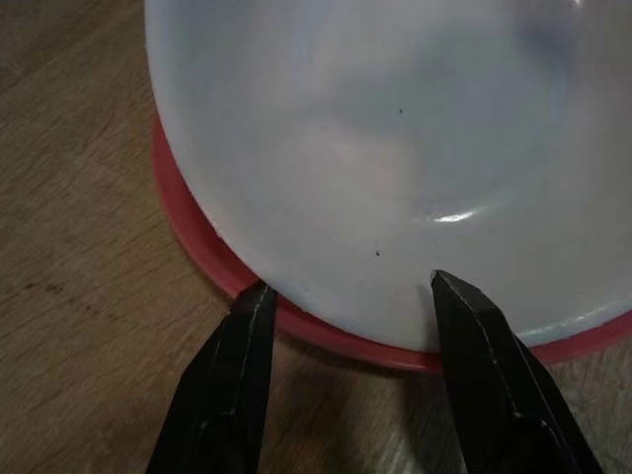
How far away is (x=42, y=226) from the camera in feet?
0.529

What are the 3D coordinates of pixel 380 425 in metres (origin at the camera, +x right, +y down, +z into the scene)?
(0.019, 0.059, 0.127)

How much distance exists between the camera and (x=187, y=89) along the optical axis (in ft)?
0.334

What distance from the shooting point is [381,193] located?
13.5 cm

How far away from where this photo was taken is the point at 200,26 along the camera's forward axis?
10.4 cm

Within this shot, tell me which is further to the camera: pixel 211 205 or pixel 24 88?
pixel 24 88

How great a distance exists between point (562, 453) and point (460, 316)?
0.033m

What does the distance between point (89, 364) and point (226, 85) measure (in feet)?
0.349

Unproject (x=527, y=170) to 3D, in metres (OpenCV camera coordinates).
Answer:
(0.068, -0.022, 0.131)

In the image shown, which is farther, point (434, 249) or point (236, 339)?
point (434, 249)

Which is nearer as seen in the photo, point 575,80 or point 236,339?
point 236,339

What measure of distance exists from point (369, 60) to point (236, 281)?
8.5 centimetres

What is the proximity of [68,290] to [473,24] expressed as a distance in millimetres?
172

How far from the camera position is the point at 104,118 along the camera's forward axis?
7.29 inches

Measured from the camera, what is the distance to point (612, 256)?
0.351ft

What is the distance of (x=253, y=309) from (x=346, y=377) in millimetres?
58

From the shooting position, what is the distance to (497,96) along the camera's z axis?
0.436ft

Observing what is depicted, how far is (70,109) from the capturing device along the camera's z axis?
18.8cm

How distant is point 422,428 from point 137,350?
10.0cm

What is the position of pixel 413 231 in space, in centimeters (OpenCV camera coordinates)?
(3.0, -0.2, 13.1)

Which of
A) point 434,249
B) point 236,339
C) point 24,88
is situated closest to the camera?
point 236,339

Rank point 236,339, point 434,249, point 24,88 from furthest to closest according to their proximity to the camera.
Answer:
point 24,88 → point 434,249 → point 236,339

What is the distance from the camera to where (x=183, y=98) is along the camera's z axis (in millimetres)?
101
